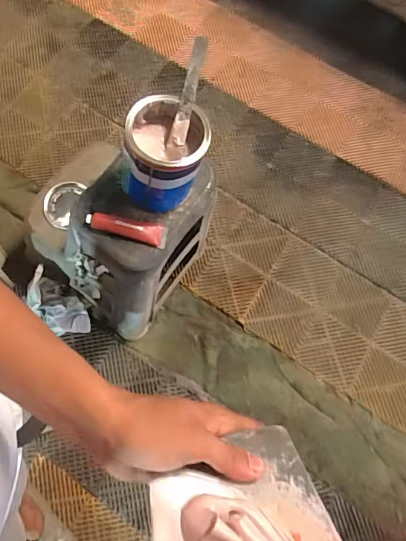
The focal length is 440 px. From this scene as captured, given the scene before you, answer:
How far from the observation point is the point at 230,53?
1895 millimetres

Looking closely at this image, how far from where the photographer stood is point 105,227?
932 millimetres

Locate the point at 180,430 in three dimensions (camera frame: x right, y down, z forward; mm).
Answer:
(-20, 116, 344)

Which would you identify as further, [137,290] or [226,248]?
[226,248]

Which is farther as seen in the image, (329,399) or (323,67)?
(323,67)

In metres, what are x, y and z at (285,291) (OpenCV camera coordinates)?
(0.274, 0.060, 1.629)

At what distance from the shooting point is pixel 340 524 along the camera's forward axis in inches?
57.19

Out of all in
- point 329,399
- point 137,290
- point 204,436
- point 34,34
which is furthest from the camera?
point 34,34

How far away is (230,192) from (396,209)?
0.654m

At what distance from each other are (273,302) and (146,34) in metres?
1.223

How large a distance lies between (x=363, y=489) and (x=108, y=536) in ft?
2.454

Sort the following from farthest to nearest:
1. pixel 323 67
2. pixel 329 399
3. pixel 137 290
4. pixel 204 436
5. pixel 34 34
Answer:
pixel 323 67
pixel 34 34
pixel 329 399
pixel 137 290
pixel 204 436

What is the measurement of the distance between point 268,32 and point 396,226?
0.972 meters

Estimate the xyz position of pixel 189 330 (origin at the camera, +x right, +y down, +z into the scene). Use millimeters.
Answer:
(-54, 190, 1528)

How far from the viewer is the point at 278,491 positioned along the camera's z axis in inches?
14.78

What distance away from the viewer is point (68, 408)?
0.347 m

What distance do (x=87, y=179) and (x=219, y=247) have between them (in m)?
0.567

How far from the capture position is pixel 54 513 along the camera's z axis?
1273 mm

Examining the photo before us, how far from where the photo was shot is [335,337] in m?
1.593

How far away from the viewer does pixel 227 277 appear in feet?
5.252

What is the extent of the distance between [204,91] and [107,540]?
5.171ft

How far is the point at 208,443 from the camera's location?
1.145 feet

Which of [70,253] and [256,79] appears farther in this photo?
[256,79]
